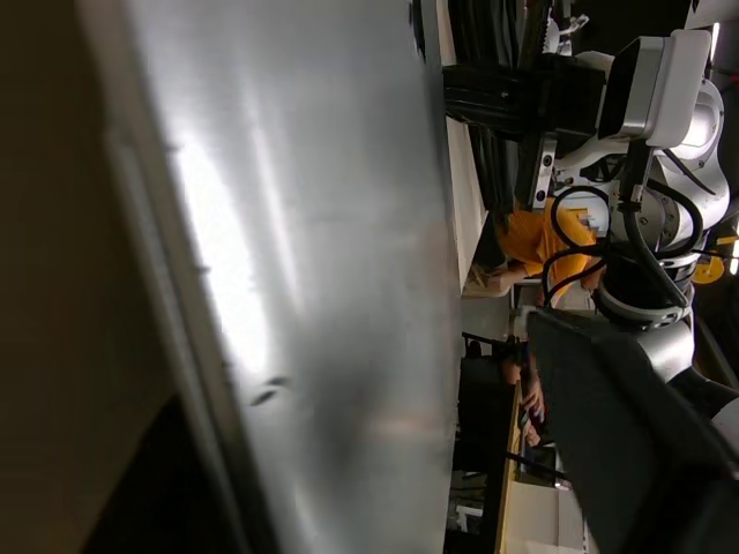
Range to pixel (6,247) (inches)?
approximately 2.7in

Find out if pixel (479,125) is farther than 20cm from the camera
yes

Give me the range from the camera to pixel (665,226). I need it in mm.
approximately 305mm

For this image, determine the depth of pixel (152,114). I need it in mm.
approximately 63mm

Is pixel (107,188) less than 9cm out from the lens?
yes

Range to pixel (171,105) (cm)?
approximately 6.6cm

